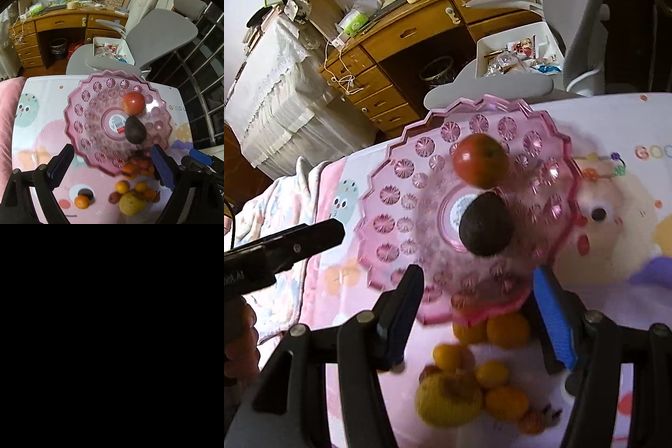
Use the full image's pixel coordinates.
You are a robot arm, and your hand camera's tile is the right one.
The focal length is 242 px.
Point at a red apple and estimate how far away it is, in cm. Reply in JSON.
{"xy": [480, 165], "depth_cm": 24.6}
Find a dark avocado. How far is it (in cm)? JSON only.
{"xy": [486, 225], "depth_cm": 24.6}
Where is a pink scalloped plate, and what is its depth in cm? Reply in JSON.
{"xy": [399, 203], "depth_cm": 33.0}
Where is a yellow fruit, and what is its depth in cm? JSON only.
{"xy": [447, 398], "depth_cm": 17.2}
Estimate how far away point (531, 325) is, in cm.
21.5
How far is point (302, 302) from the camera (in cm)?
58.4
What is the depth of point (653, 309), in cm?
18.6
